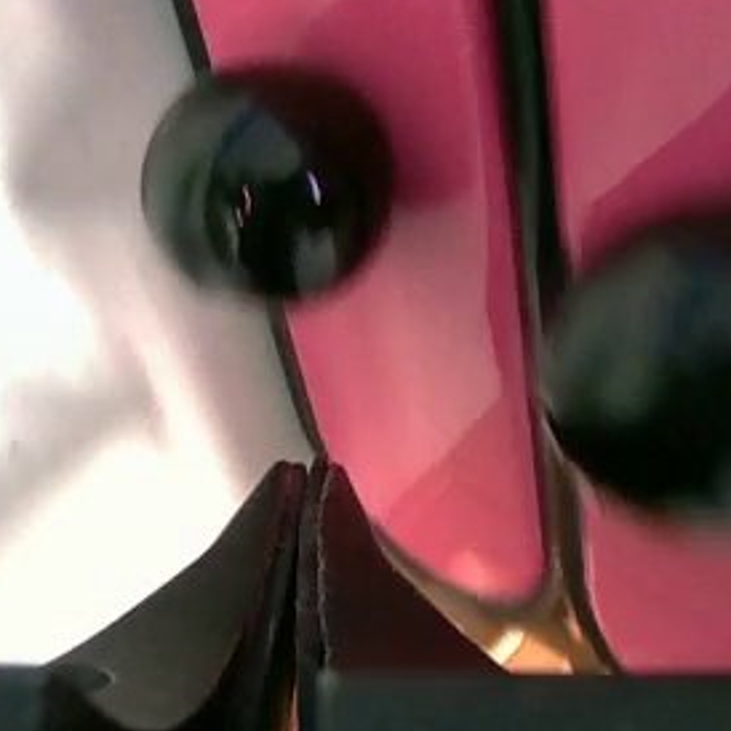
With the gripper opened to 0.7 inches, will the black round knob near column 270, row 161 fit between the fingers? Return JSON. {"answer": false}
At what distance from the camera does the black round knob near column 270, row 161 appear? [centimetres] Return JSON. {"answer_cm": 11.8}
